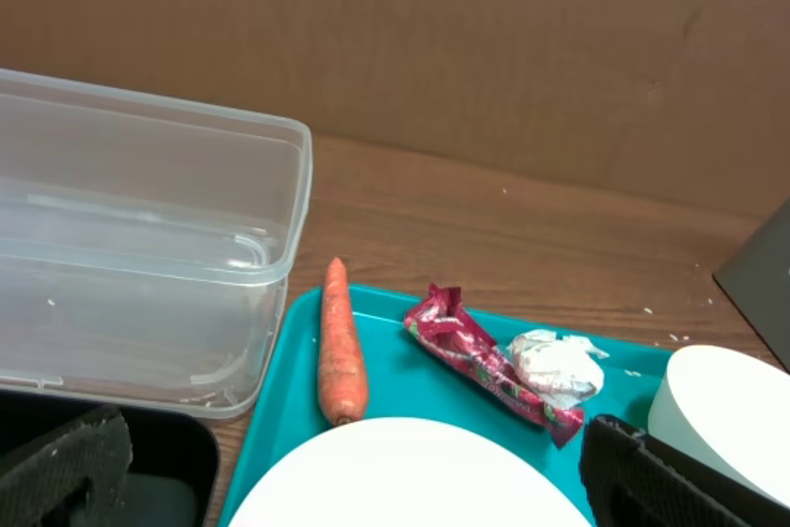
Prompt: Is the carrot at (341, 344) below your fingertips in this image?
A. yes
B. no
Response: B

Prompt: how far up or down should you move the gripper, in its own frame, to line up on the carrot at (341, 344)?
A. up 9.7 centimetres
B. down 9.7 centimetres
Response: B

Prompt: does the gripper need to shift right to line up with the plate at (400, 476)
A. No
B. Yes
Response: B

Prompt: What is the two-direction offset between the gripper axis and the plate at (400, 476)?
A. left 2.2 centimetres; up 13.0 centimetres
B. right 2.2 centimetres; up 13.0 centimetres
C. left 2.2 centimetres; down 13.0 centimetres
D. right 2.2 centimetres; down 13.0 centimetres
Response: D

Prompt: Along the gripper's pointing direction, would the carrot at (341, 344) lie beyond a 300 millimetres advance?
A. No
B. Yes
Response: A

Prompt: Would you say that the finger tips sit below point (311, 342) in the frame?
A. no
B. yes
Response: B

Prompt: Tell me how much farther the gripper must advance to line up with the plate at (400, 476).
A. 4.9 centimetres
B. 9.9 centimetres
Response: B

